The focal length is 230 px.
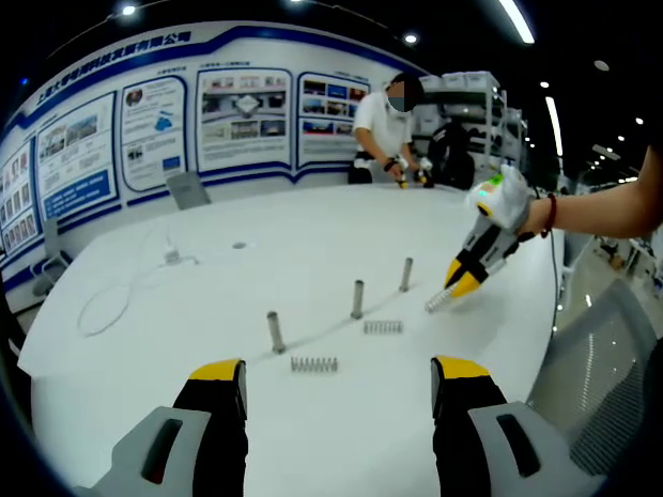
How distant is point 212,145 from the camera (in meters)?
1.755

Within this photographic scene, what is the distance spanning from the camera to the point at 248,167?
2.040 meters

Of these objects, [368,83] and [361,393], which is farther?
[368,83]

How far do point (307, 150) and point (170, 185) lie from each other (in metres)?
1.563

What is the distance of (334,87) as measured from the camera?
2.123m

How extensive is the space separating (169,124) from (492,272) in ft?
7.748

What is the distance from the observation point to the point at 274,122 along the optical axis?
1981mm

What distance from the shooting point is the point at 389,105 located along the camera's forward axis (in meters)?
1.297

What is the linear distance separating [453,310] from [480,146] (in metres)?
2.454

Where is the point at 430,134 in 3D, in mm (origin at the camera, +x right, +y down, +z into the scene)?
(1266, -1485, 2458)

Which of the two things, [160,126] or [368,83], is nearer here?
[160,126]

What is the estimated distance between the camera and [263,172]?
2.149 meters

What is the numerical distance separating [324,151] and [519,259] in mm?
2326

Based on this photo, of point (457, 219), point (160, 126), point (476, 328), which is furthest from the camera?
point (160, 126)

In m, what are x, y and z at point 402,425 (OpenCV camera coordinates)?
(0.067, 0.169, 0.159)

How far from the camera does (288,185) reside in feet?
7.705

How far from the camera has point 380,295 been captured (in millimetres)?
356

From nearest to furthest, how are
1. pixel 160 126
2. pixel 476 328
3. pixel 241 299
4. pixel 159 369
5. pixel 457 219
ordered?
pixel 159 369
pixel 476 328
pixel 241 299
pixel 457 219
pixel 160 126

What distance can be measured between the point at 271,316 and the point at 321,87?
8.558 ft

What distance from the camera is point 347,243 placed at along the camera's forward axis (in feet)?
1.778

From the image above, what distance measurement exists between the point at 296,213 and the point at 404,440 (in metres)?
0.720

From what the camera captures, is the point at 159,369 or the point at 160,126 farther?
the point at 160,126

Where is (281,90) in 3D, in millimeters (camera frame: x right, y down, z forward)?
(-510, -1616, 1862)
